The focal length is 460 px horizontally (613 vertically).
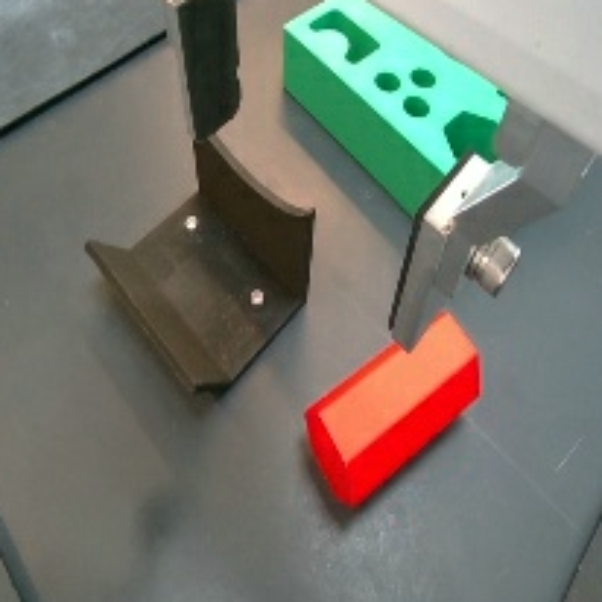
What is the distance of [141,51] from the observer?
469mm

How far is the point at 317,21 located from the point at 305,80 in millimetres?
44

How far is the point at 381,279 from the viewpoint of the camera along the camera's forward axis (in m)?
0.358

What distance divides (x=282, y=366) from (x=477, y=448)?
0.135m

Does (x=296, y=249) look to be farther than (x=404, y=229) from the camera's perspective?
No

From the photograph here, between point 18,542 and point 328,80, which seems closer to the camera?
point 18,542

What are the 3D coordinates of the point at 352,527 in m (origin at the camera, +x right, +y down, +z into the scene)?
(0.030, 0.102, 0.275)

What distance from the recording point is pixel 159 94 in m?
0.440

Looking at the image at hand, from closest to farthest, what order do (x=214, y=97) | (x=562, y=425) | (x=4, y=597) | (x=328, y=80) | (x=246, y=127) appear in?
(x=214, y=97)
(x=4, y=597)
(x=562, y=425)
(x=328, y=80)
(x=246, y=127)

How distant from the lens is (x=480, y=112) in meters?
0.374

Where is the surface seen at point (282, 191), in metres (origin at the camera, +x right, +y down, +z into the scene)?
(-0.016, -0.071, 0.392)

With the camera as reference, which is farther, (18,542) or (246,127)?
(246,127)

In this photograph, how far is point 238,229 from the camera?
1.166 ft

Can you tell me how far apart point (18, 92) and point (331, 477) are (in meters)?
0.379

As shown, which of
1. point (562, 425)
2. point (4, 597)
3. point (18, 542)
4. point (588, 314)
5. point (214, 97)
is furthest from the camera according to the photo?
point (588, 314)

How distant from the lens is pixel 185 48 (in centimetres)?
15.7

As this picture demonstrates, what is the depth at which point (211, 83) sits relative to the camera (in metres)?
0.171

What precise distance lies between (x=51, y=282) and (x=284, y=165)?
0.675ft

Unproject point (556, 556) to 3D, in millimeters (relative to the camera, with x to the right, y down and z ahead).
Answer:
(151, 113, 275)

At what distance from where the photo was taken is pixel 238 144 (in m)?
0.415

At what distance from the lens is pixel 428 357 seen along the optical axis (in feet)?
0.908

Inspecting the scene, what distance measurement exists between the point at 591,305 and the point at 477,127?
0.137 meters

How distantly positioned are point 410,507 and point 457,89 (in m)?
0.259
